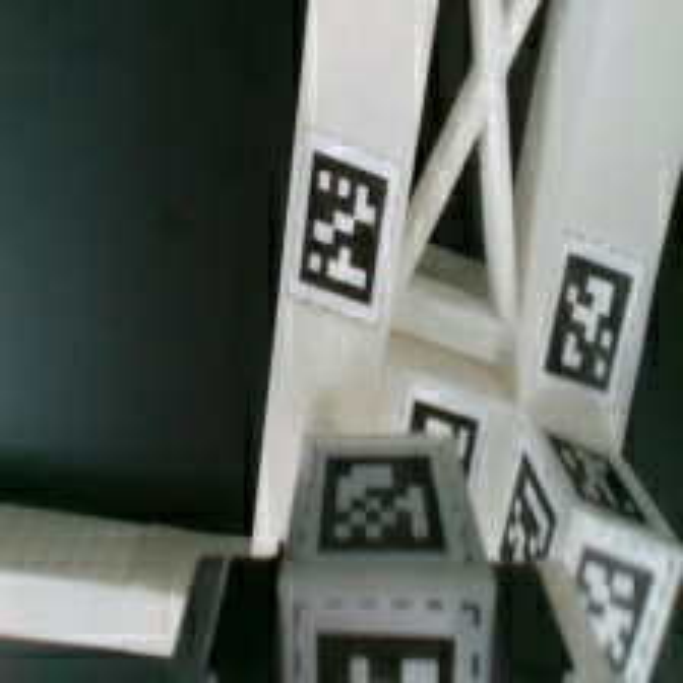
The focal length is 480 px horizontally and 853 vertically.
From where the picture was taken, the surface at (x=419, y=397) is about 5.5 inches away.
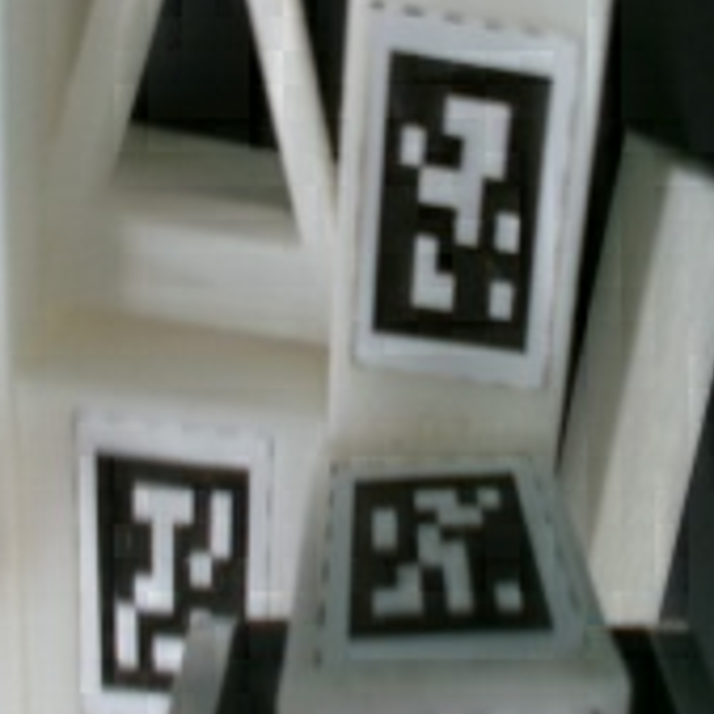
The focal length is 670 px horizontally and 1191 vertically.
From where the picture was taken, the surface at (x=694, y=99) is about 6.8 inches away.
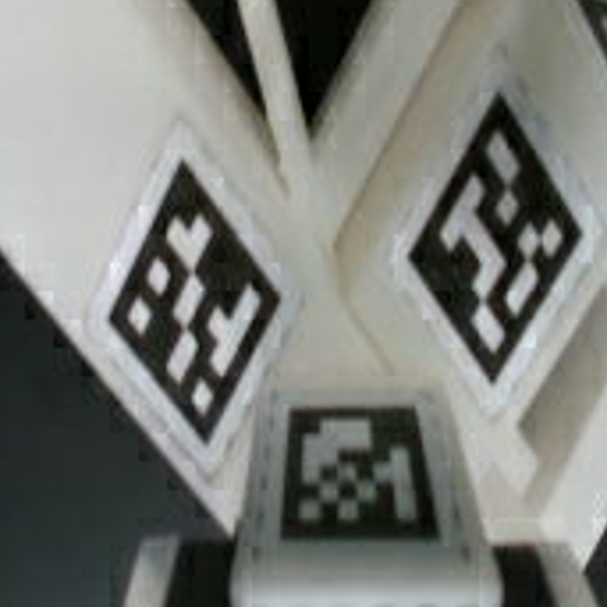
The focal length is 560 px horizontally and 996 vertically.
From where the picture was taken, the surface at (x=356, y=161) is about 3.8 inches away.
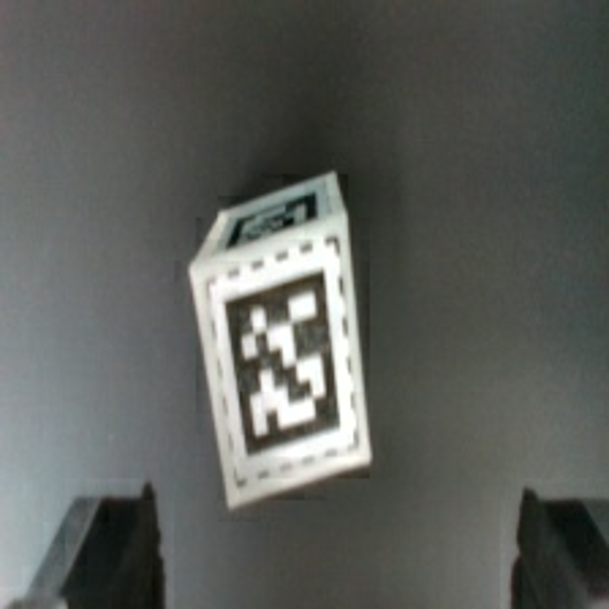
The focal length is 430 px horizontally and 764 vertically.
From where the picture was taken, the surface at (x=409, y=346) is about 4.6 inches away.
